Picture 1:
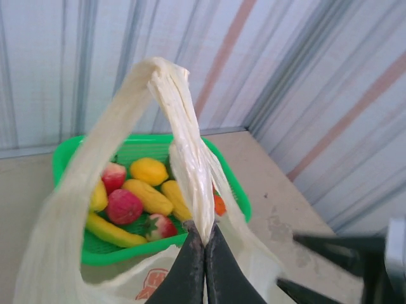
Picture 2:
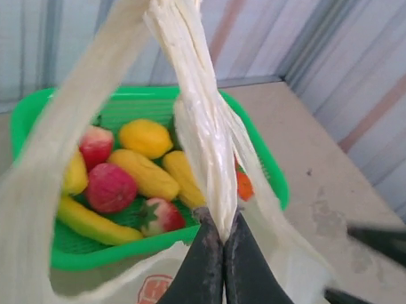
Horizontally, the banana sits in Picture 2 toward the left.
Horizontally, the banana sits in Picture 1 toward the left.
